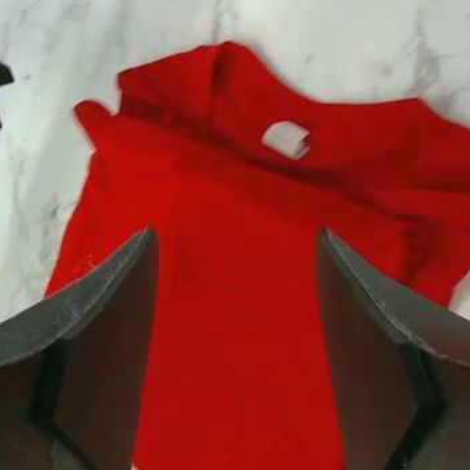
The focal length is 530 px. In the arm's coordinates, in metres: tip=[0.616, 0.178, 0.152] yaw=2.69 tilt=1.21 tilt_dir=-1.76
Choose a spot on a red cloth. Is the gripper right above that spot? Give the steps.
Red cloth: pixel (237, 416)
Going straight down, the gripper lands at: (393, 273)
Offset right in the image ≈ -0.092 m
Offset up in the image ≈ -0.074 m
Image right, in the arm's axes = (cos(yaw), sin(yaw)) = (cos(2.69), sin(2.69)) = (-0.900, 0.436)
Image up, in the arm's axes = (-sin(yaw), cos(yaw)) = (-0.436, -0.900)
Move = offset right × image right + offset up × image up = -0.092 × (-0.900, 0.436) + (-0.074) × (-0.436, -0.900) = (0.115, 0.026) m
Target = tip + move = (0.616, 0.178) + (0.115, 0.026) = (0.731, 0.204) m
Distance to move = √(0.115² + 0.026²) = 0.118 m
Lined up (within 0.02 m)? 0.118 ≥ 0.02, so no
